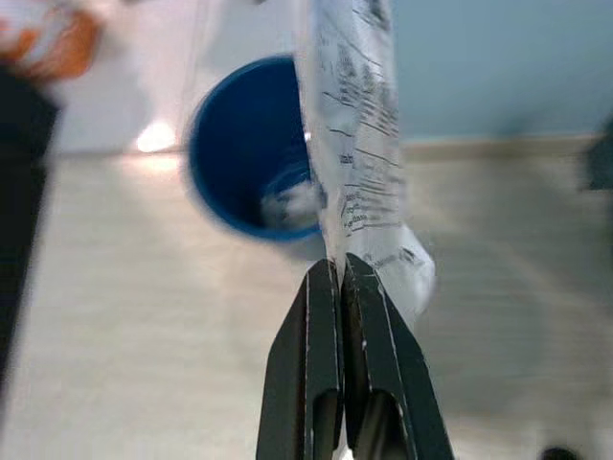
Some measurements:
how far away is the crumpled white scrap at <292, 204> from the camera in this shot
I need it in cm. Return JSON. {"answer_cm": 77.8}
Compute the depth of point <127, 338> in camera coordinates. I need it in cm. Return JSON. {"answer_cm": 81.5}
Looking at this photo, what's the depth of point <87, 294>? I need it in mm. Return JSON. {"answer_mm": 857}
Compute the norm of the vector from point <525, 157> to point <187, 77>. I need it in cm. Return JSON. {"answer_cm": 81.0}
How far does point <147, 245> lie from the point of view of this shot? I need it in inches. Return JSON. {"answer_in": 33.8}
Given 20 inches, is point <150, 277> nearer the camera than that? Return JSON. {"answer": false}
